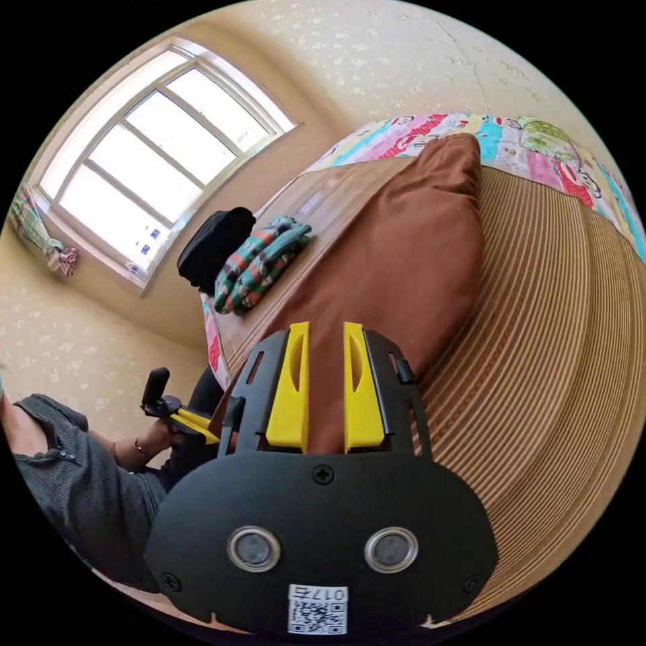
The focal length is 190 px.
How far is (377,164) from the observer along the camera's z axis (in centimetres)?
42.9

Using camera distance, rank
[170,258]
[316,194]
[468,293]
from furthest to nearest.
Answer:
[170,258]
[316,194]
[468,293]

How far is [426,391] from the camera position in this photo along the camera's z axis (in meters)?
0.176

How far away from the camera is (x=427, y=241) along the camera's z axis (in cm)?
22.6

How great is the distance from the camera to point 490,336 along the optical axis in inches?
6.22

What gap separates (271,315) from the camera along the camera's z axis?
1.162 feet

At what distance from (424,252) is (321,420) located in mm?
257

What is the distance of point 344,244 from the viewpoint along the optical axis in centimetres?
32.5

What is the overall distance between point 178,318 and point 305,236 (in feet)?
4.359

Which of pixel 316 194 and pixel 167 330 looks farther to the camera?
pixel 167 330

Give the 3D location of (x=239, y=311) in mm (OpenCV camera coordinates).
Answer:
(-189, -45, 398)

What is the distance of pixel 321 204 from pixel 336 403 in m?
0.511

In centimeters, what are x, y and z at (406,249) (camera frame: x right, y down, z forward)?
(12.1, -12.0, 24.9)

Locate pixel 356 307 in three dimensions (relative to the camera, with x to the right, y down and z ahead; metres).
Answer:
(0.045, -0.034, 0.260)

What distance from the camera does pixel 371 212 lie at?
32.8 cm

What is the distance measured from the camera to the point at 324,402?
8.91 inches

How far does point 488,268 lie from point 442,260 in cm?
6.7

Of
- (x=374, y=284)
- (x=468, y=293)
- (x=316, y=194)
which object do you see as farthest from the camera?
(x=316, y=194)

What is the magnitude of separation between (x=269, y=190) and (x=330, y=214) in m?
1.031

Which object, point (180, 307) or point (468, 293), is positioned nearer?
point (468, 293)

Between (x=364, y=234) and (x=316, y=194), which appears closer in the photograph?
(x=364, y=234)

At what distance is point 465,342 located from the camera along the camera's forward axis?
172 mm

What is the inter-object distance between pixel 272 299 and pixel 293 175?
127.9cm
